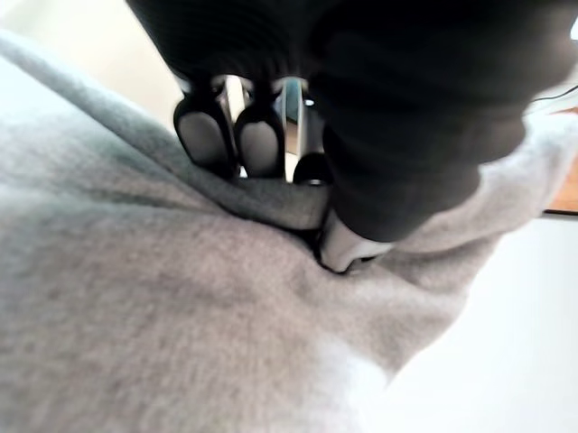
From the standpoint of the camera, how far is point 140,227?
0.080 meters

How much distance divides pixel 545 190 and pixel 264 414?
122mm

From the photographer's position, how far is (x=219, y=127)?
8.8cm

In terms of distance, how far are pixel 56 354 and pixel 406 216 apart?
0.090 m

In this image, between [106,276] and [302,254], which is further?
[302,254]

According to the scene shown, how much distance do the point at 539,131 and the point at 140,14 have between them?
0.428 ft

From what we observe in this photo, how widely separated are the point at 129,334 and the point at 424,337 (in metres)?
0.099

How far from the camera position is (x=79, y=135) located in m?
0.086

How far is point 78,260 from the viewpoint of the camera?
0.233 feet

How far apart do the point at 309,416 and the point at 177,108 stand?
0.329 ft

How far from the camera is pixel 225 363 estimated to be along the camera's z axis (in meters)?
0.076

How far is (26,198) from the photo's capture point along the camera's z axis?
73 millimetres

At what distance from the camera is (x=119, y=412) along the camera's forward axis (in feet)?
0.201

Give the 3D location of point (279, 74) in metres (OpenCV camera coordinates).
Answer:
(-0.005, -0.038, 0.069)

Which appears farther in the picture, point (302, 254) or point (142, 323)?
point (302, 254)

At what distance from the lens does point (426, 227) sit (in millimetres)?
100

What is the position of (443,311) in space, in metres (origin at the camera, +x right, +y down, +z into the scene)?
(0.055, 0.033, 0.105)

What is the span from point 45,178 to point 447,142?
0.103m

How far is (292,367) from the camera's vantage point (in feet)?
0.278

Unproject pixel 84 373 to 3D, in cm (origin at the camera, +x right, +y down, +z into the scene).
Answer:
(-4.8, 3.4, 6.2)
